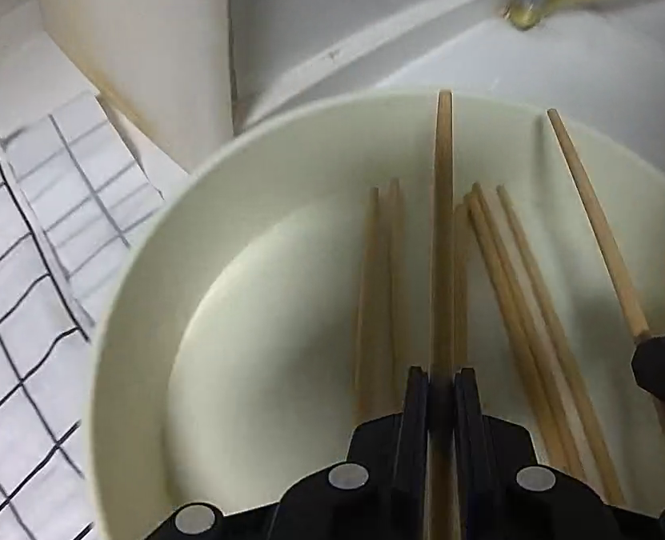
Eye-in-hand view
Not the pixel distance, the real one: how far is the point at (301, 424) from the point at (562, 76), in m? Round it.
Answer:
The distance of the point at (301, 424) from the point at (562, 76) is about 0.34 meters.
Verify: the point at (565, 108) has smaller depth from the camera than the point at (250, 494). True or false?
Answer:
false
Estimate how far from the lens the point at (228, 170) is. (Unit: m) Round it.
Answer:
The scene depth at the point at (228, 170) is 0.19 meters.
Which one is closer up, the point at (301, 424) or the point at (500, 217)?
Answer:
Looking at the point at (301, 424) and the point at (500, 217), what sits nearer the lens is the point at (301, 424).
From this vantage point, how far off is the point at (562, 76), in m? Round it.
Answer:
Judging by eye, the point at (562, 76) is 0.35 meters from the camera.
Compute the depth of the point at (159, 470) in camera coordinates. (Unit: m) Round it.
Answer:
The estimated depth of the point at (159, 470) from the camera is 0.18 meters.
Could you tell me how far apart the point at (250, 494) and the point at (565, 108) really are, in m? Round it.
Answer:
Straight-line distance, the point at (250, 494) to the point at (565, 108): 0.34 meters.
